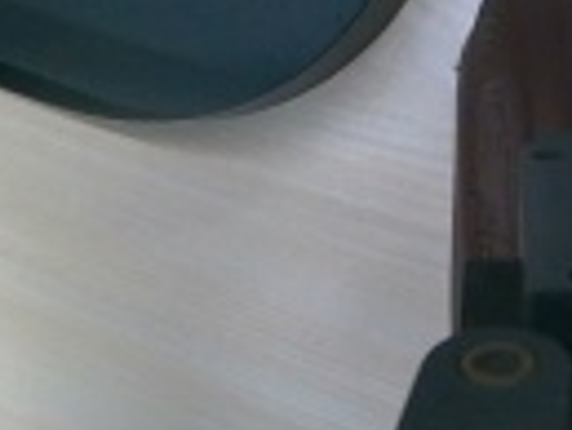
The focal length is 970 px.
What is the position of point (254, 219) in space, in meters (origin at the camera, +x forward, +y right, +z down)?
(0.284, -0.007, 0.001)

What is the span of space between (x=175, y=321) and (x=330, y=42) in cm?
9.8

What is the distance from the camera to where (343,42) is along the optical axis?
0.250 metres

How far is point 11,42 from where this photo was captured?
30.2 cm

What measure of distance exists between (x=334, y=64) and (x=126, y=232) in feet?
0.266

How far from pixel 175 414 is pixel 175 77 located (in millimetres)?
97

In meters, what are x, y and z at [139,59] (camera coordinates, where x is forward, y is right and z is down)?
(0.289, -0.039, -0.045)

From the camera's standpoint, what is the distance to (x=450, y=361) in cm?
7.3

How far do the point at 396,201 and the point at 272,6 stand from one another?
0.065 meters

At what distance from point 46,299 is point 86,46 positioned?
0.243 ft

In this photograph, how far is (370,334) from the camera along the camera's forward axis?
0.906 ft

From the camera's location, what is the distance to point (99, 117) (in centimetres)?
29.5

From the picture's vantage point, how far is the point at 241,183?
28.4cm

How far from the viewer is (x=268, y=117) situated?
28.0cm

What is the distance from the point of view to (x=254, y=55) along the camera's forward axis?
278mm

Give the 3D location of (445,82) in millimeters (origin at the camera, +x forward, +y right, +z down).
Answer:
(263, 44, -37)

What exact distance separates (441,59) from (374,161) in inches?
1.34

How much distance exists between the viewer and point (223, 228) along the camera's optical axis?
0.942 feet
